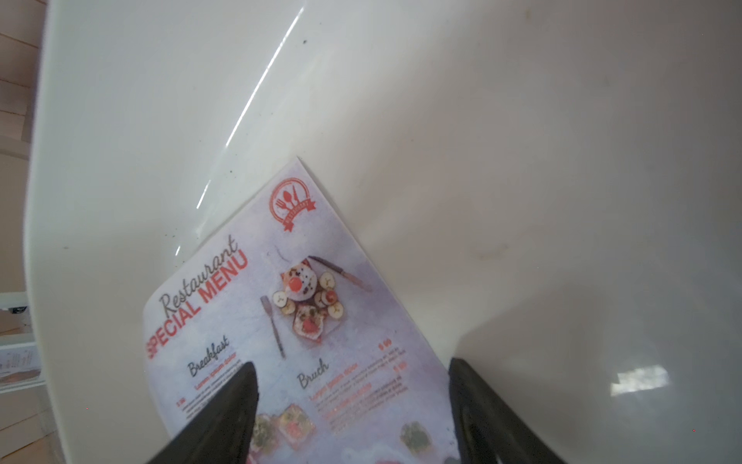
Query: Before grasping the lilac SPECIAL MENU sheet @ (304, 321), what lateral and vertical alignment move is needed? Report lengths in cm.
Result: Left 2.3 centimetres and up 0.4 centimetres.
